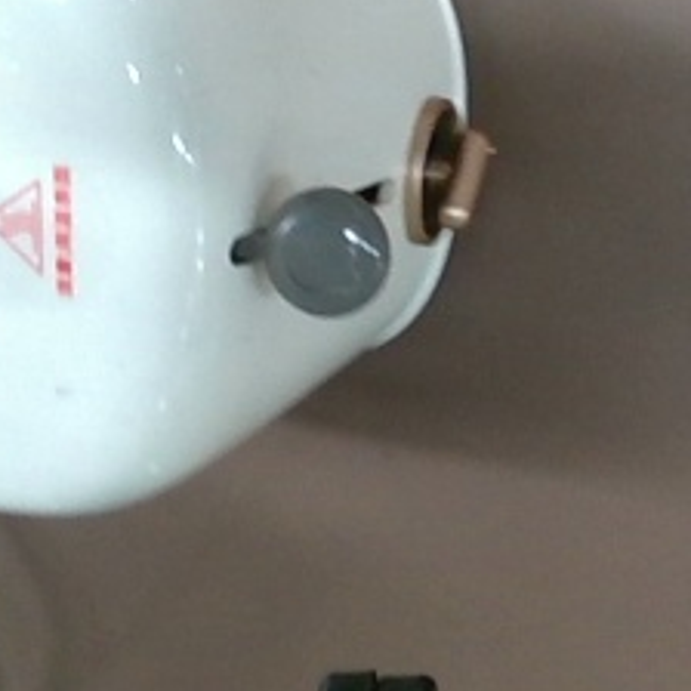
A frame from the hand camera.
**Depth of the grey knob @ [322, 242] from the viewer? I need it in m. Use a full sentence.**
The estimated depth of the grey knob @ [322, 242] from the camera is 0.219 m.

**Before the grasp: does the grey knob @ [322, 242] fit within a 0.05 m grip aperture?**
yes

